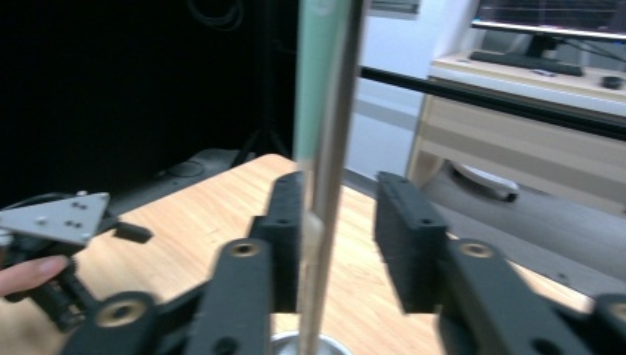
Input: Is the pole at (x=334, y=148) in excess of 0.24 feet from the lens? (Y/N)
Output: Y
Input: Is point (x=47, y=31) in excess of 6 feet from the lens? (Y/N)
Output: N
Input: Is point (x=476, y=225) in excess of 10 feet from the lens? (Y/N)
Output: N
Input: Is point (x=104, y=123) in excess of 8.8 feet from the lens? (Y/N)
Output: N
Input: Is point (x=158, y=61) in excess of 9 feet from the lens? (Y/N)
Output: N
Input: Is point (x=112, y=93) in excess of 9 feet from the lens? (Y/N)
Output: N
